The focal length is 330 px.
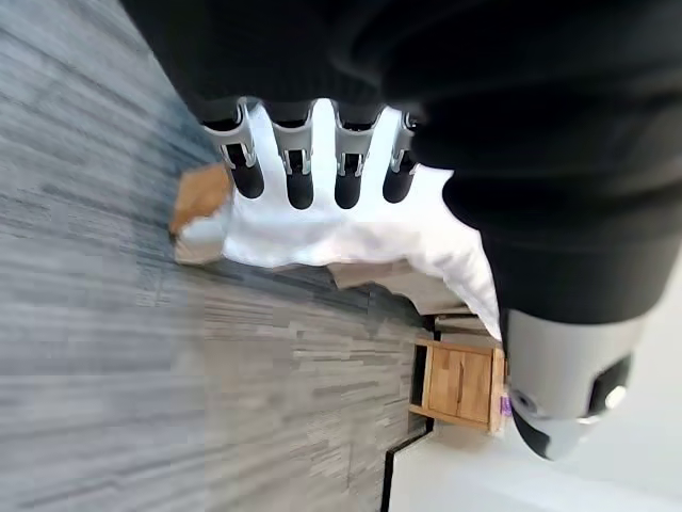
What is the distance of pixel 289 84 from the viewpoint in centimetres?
7.1

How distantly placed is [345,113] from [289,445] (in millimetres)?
987

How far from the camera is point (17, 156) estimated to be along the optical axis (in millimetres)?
505

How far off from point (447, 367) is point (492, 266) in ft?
5.233

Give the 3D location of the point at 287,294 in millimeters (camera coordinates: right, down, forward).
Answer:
(-168, 55, 917)

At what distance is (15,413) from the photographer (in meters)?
0.487

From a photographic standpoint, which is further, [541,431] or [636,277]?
[541,431]

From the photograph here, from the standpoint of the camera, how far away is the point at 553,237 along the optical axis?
6.2cm

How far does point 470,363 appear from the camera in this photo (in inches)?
59.16

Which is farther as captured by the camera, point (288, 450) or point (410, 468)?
point (410, 468)

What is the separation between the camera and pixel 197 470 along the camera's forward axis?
719 millimetres

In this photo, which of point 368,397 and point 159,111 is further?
point 368,397

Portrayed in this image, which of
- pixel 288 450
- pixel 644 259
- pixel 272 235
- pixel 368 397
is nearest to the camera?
pixel 644 259

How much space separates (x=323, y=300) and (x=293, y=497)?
56.5 cm

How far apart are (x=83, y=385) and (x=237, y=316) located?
306 millimetres

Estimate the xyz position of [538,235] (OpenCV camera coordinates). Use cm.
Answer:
(3.6, -0.8, 6.4)

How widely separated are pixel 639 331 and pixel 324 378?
1.029 m

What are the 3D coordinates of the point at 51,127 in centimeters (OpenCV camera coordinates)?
(-48.0, -23.9, 54.0)

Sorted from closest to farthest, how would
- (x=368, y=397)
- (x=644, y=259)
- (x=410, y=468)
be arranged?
1. (x=644, y=259)
2. (x=368, y=397)
3. (x=410, y=468)

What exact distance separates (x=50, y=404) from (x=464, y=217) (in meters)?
0.698

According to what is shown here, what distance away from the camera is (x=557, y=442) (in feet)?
0.374

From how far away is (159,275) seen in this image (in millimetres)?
652

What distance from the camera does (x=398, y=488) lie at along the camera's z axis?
1438 mm
